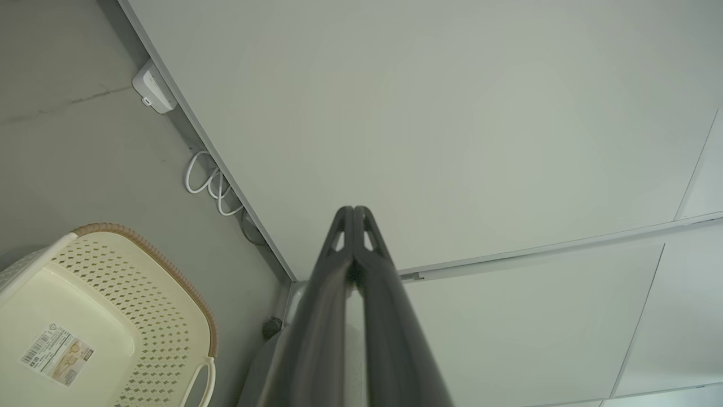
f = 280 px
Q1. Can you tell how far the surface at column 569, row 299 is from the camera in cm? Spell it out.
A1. ninety-four centimetres

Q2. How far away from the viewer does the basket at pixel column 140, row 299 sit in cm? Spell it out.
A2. forty-four centimetres

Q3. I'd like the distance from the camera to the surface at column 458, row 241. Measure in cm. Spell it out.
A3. eighty-three centimetres

